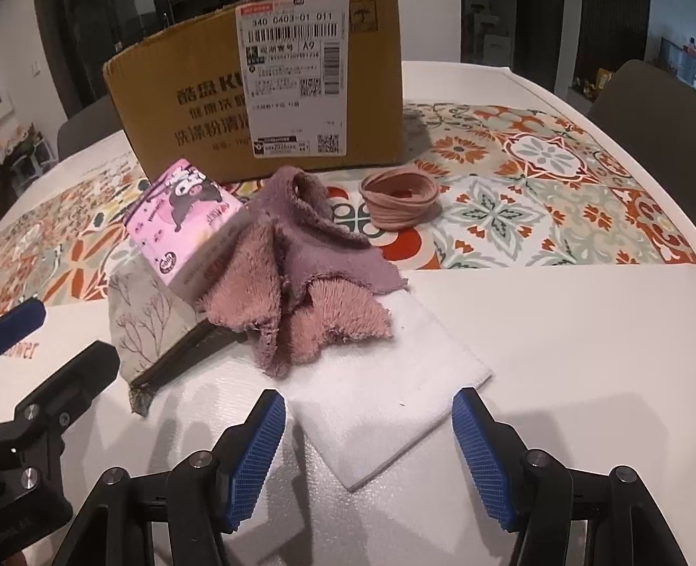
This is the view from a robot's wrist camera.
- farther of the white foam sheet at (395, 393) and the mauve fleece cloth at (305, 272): mauve fleece cloth
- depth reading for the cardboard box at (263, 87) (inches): 7.6
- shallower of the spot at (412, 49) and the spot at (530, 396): spot at (530, 396)
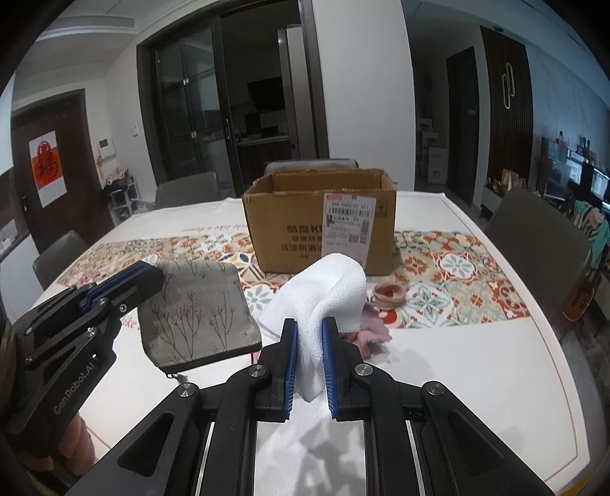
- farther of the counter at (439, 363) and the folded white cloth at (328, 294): counter
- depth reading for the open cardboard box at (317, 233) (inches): 13.9
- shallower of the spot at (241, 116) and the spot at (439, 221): spot at (439, 221)
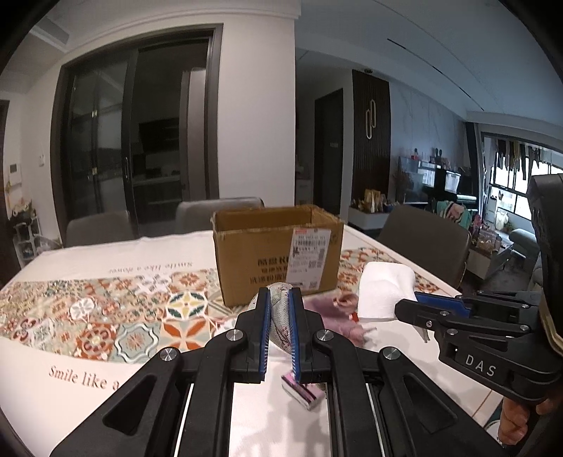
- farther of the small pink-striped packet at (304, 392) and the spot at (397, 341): spot at (397, 341)
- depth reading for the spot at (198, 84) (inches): 51.2
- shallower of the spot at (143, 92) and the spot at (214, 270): spot at (214, 270)
